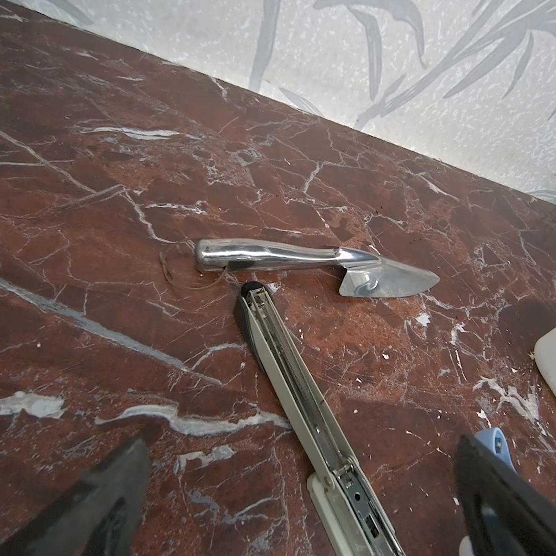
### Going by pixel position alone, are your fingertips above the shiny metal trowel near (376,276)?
No.

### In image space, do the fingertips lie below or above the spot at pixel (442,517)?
Above.

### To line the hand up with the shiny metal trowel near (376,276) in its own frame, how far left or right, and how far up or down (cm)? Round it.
9 cm right, then 6 cm down.

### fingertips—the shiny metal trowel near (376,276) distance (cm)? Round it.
Approx. 26 cm.

